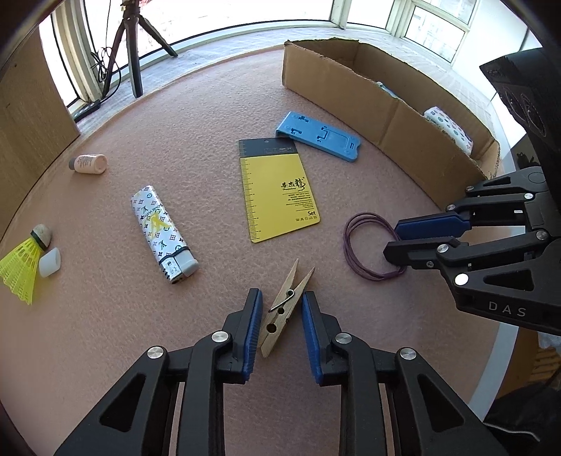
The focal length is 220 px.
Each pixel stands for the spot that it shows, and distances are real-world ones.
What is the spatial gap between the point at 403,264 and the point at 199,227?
147 millimetres

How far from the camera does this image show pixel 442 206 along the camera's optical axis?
0.16m

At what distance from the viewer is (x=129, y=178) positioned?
160 mm

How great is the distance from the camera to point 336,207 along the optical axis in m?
0.16

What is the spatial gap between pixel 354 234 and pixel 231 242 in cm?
8.9

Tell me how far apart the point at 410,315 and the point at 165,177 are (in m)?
0.23

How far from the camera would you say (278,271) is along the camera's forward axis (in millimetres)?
142

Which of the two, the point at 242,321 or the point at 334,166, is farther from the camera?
the point at 334,166

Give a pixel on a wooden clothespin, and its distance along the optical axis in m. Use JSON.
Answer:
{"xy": [284, 308], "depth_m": 0.125}

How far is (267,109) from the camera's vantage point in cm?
20.1

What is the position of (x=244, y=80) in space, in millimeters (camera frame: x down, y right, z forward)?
(-207, -48, 226)

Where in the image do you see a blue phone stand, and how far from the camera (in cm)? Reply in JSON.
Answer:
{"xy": [318, 137], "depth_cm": 18.3}

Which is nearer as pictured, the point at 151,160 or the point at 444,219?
the point at 444,219

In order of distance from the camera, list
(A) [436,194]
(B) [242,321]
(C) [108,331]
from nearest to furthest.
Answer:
(B) [242,321]
(C) [108,331]
(A) [436,194]

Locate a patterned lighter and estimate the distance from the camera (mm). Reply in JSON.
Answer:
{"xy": [160, 232], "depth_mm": 132}

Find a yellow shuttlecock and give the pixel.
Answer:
(21, 263)

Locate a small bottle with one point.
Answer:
[89,163]

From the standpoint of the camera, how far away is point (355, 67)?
0.27m

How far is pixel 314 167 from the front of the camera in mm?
175

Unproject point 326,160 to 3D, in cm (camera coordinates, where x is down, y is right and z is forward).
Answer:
(-6.8, 4.0, 17.9)

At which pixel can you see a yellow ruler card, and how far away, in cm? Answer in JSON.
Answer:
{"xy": [276, 196], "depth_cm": 16.0}

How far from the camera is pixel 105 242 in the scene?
0.449 ft

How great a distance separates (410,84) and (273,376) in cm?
39.9
